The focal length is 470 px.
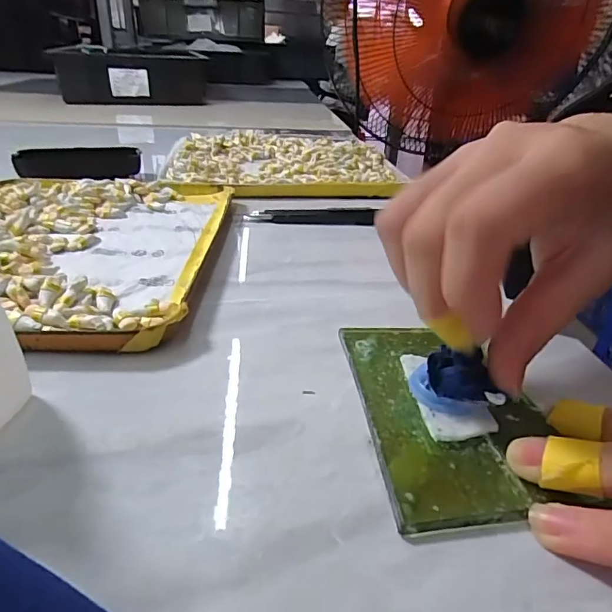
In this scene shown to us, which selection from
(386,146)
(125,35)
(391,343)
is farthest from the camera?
(125,35)

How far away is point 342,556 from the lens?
12.7 centimetres

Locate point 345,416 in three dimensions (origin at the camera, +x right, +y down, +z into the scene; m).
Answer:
(0.015, 0.042, 0.176)

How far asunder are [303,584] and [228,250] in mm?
227

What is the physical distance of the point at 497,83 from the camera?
30.82 inches

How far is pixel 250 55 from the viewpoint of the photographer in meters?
1.464

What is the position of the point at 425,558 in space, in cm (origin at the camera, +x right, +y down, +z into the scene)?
(3.3, 6.9, 12.8)

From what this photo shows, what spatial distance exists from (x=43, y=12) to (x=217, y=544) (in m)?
1.834

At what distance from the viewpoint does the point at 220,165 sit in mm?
495

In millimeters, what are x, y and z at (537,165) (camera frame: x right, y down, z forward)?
(65, -40, 131)

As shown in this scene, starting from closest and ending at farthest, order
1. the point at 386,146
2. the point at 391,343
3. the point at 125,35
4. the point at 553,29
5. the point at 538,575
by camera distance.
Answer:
the point at 538,575 → the point at 391,343 → the point at 553,29 → the point at 386,146 → the point at 125,35

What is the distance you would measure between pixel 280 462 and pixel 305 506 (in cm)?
1.9

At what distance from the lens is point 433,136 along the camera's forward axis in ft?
2.783

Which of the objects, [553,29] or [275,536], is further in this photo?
[553,29]

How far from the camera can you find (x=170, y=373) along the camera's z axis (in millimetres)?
196

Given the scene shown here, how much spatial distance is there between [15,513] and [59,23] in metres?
1.804

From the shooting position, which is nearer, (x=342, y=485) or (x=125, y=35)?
(x=342, y=485)

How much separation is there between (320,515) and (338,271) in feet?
0.576

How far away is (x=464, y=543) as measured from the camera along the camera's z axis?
0.132m

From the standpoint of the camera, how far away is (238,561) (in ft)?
0.408

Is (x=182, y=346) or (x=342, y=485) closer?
(x=342, y=485)

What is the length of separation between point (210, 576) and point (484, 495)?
8.2 cm

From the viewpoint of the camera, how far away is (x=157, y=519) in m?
0.135
